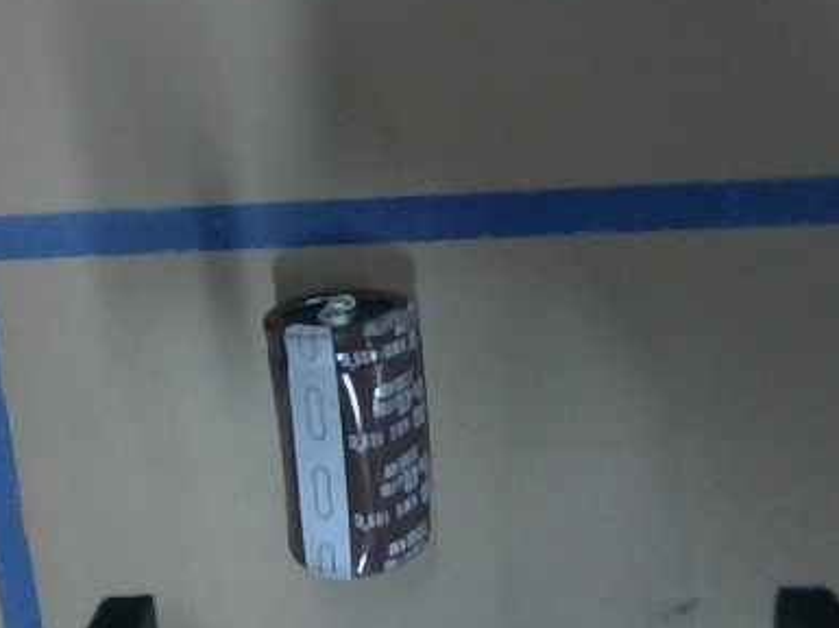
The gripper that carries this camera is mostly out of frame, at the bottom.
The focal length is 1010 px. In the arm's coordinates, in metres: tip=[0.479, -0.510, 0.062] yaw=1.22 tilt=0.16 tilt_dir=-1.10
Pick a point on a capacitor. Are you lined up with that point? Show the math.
Capacitor: at (349, 435)
Going straight down, the gripper lands at: (465, 457)
Error right in the image: about -0.021 m
Error up in the image: about 0.017 m
Image right, in the arm's axes = (cos(yaw), sin(yaw)) = (cos(1.22), sin(1.22)) = (0.344, 0.939)
Image up, in the arm's axes = (-sin(yaw), cos(yaw)) = (-0.939, 0.344)
Move = error right * image right + error up * image up = -0.021 * (0.344, 0.939) + 0.017 * (-0.939, 0.344) = (-0.023, -0.014) m
Target = tip + move = (0.479, -0.510) + (-0.023, -0.014) = (0.456, -0.524) m
Length of the move = sqrt((-0.023)^2 + (-0.014)^2) = 0.027 m
Lined up (within 0.02 m)? 0.027 >= 0.02, so no
